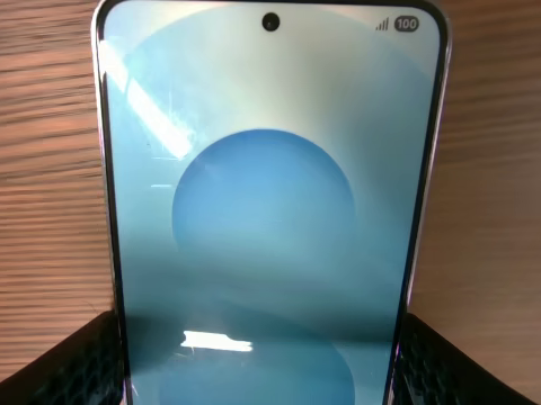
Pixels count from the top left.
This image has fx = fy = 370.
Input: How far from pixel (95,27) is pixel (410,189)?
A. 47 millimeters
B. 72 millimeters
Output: B
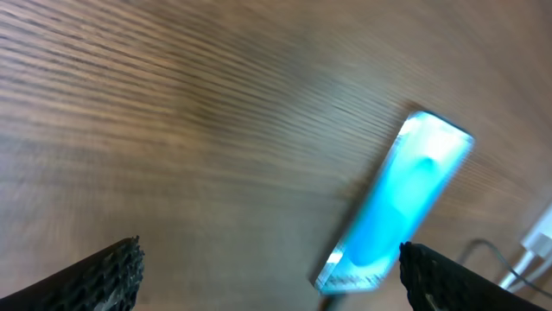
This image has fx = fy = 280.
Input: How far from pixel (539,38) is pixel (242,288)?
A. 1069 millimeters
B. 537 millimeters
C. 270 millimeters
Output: C
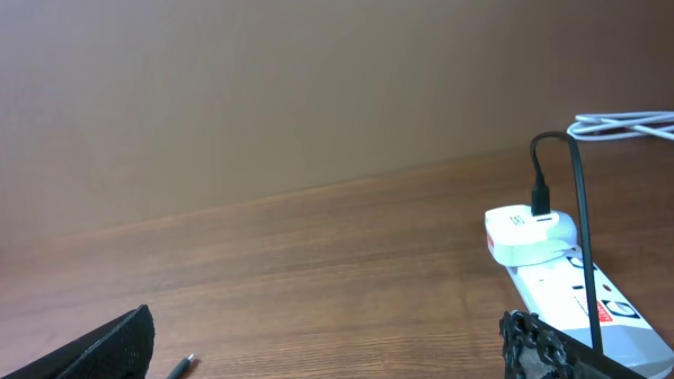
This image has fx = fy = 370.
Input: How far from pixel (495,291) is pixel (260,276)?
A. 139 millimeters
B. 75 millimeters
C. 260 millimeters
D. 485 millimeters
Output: C
